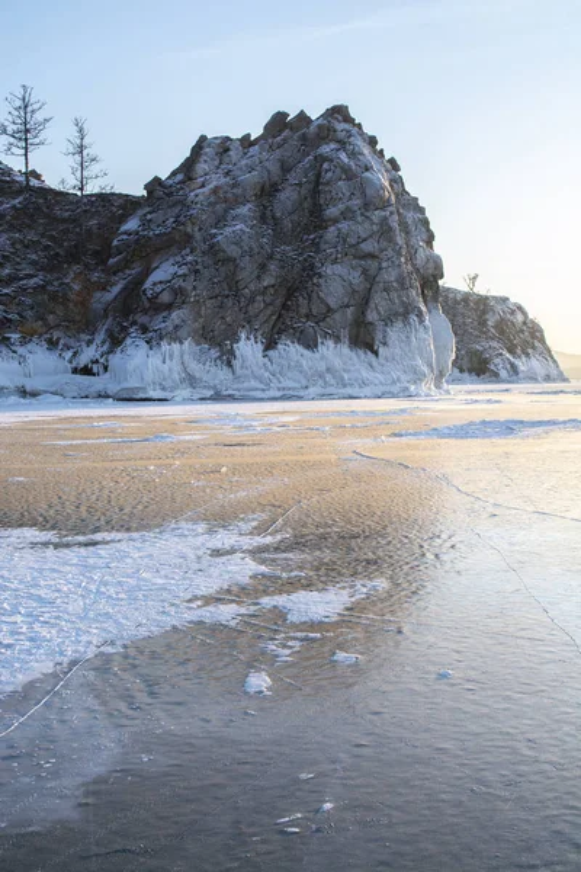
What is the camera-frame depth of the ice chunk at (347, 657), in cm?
330.1
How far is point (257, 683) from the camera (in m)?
3.04
